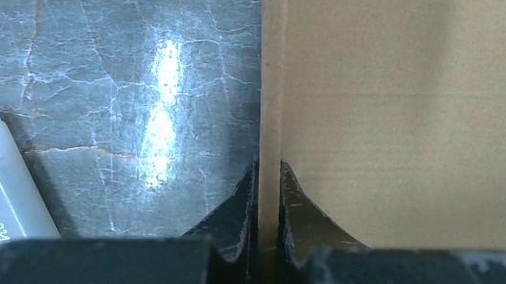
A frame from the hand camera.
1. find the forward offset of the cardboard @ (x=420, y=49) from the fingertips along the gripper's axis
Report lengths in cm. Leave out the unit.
3.1
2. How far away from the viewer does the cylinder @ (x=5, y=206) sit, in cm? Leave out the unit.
13.3
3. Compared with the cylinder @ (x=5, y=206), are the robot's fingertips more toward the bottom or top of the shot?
top
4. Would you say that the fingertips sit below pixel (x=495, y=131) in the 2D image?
yes
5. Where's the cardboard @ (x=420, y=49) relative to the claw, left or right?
right
